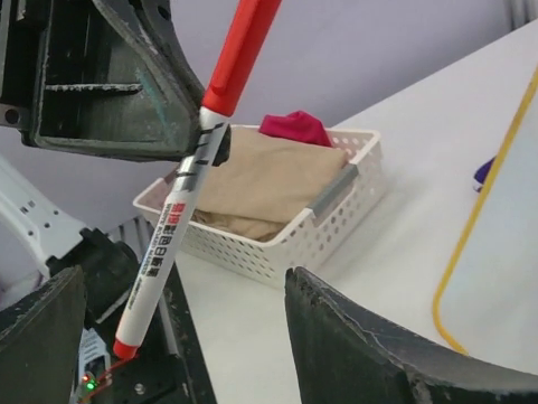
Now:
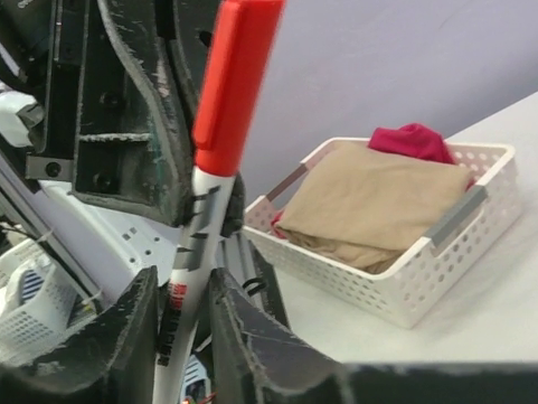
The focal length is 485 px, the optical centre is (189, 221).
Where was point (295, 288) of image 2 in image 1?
[192, 265]
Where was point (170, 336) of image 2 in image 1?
moved
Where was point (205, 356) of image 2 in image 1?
[105, 330]
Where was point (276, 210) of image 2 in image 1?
hidden
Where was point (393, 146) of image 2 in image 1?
[280, 131]
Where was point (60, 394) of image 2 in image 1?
on the gripper
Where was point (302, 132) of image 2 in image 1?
hidden
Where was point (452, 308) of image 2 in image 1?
[330, 273]
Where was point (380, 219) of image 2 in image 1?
[269, 195]
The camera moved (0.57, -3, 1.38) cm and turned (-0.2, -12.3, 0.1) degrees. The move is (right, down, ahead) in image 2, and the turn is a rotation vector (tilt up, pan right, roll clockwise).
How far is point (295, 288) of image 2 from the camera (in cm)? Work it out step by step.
Same point in image 1: (192, 265)
Lens distortion: small
With the camera's turn undone = (192, 265) rotated by (0.2, 12.3, -0.1) degrees = (298, 264)
Parallax in y = 264 - 288 = -24 px
Pixels from centre = 264 - 221 = 43 px
Depth = (focal length * move down - pixels from centre * move ahead) / parallax = (485 * (-3) - 43 * 1.38) / (-24) = (-1455 - 59.34) / (-24) = -1514.34 / (-24) = 63.1 cm
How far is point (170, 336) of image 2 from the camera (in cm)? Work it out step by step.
Same point in image 1: it moved, so can't triangulate
Depth ~ 13.7 cm
